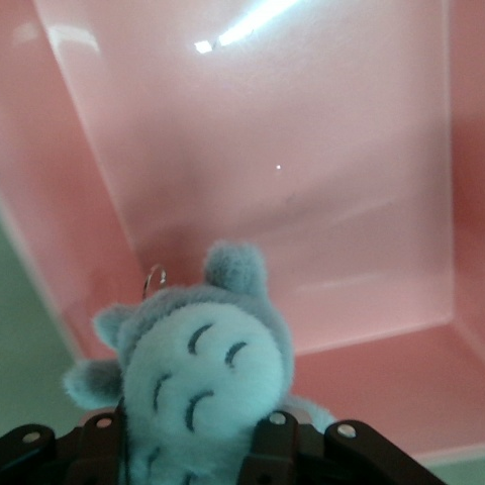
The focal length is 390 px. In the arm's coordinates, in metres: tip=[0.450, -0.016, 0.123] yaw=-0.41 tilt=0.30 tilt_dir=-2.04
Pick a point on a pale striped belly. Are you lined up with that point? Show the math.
Pale striped belly: at (203, 375)
Where the gripper would land: (211, 256)
Error right in the image ≈ 0.005 m, after correcting for the viewing angle (in raw pixels, the point is left of the landing spot)
Error up in the image ≈ 0.041 m, after correcting for the viewing angle (in raw pixels, the point is below the landing spot)
Image right, in the arm's axes = (cos(yaw), sin(yaw)) = (cos(-0.41), sin(-0.41)) = (0.917, -0.399)
Image up, in the arm's axes = (-sin(yaw), cos(yaw)) = (0.399, 0.917)
Move = error right × image right + error up × image up = 0.005 × (0.917, -0.399) + 0.041 × (0.399, 0.917) = (0.021, 0.036) m
New position = tip + move = (0.450, -0.016) + (0.021, 0.036) = (0.471, 0.020) m
Length of the move = √(0.021² + 0.036²) = 0.042 m
Lined up (within 0.02 m)? 0.042 ≥ 0.02, so no
